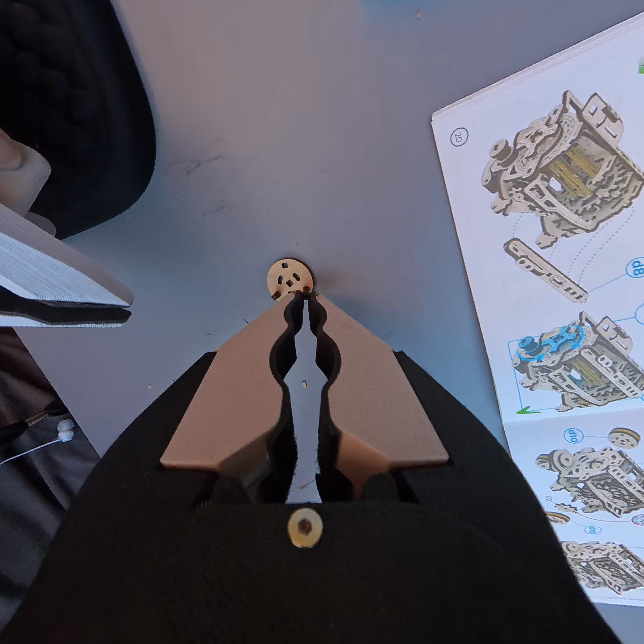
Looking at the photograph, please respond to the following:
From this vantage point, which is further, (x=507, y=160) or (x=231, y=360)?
(x=507, y=160)

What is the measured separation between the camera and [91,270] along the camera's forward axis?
0.097 m

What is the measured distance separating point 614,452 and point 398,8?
220mm

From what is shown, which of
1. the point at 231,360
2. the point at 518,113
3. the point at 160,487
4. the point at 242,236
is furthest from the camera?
the point at 242,236

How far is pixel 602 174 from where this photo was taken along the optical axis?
4.59 inches

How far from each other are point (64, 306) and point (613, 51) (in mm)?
205

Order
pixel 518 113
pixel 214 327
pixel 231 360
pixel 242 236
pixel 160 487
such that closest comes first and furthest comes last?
pixel 160 487 → pixel 231 360 → pixel 518 113 → pixel 242 236 → pixel 214 327

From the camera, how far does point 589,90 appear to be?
0.356ft

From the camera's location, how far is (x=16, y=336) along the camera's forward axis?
28.5cm

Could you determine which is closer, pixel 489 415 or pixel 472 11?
pixel 472 11

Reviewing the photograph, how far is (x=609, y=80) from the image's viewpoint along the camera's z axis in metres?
0.107

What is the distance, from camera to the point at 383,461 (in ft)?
0.214

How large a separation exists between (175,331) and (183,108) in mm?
125

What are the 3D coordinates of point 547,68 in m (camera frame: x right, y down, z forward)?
(0.079, -0.089, 0.109)

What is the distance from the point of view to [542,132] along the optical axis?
116 mm

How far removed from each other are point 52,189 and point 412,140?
0.589 feet

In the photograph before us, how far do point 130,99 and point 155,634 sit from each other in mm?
184

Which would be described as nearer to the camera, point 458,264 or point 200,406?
point 200,406

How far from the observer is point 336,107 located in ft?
0.414

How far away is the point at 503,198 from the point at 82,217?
21.0cm

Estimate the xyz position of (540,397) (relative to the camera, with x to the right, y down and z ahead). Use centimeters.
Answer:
(10.8, 3.8, 15.2)

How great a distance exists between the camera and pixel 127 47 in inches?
5.18

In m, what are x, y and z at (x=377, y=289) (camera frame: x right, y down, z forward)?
(0.028, -0.016, 0.153)
